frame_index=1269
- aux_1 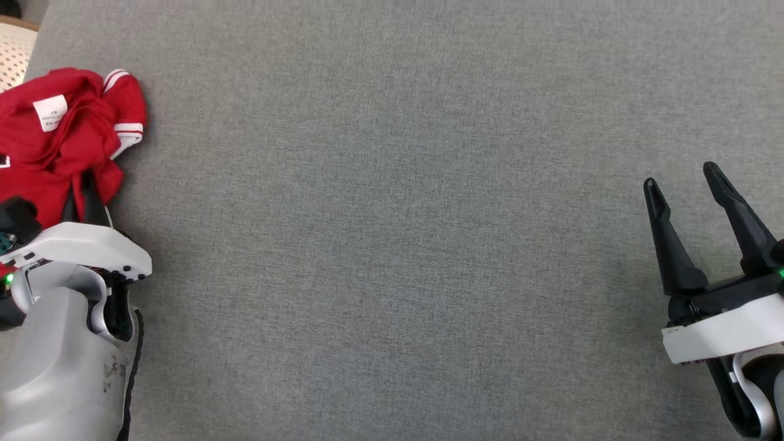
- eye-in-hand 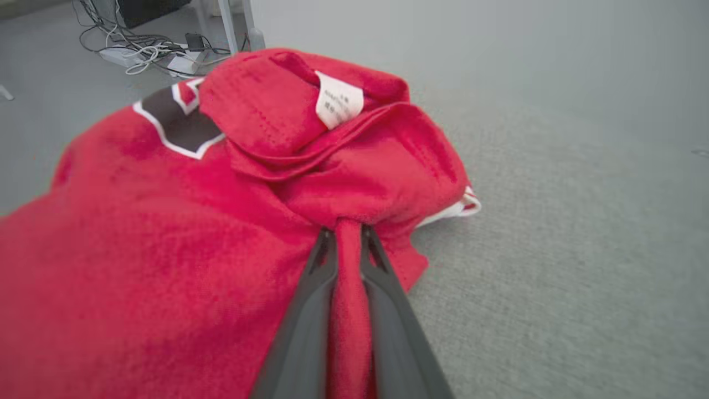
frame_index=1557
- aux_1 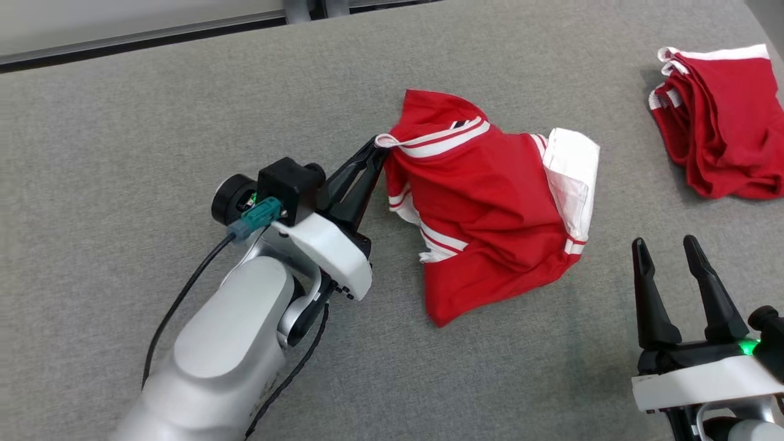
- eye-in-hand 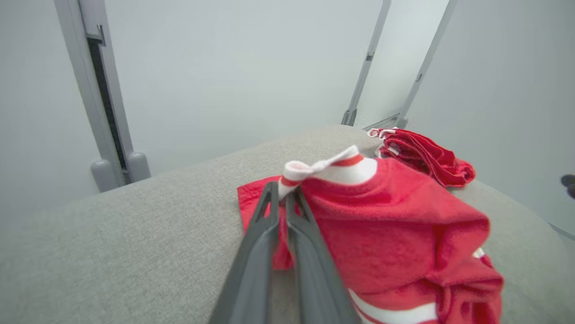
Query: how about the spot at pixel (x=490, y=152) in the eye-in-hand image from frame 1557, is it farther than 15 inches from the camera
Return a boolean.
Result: True
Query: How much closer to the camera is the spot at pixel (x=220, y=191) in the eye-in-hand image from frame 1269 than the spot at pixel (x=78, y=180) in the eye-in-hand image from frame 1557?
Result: 13.9 inches
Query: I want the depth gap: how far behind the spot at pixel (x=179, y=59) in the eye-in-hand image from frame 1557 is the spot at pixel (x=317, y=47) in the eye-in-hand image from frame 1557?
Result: 11.0 inches
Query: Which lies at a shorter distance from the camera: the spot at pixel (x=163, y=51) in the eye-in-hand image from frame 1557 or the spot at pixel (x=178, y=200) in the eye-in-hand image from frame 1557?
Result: The spot at pixel (x=178, y=200) in the eye-in-hand image from frame 1557
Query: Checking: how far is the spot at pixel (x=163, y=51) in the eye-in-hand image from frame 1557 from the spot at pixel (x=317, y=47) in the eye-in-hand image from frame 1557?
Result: 20.4 inches
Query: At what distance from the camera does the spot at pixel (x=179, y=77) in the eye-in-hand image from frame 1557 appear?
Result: 20.3 inches
